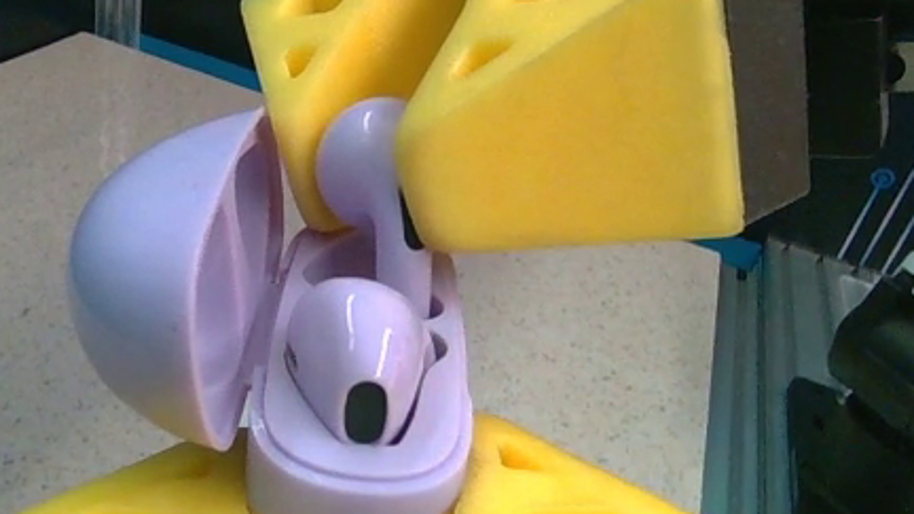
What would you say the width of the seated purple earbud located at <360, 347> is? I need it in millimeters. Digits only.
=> 12
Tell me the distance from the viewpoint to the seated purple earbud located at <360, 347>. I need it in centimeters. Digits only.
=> 6.8
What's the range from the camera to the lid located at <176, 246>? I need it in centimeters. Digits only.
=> 6.7
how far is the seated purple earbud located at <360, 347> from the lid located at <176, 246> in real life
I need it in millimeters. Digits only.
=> 17
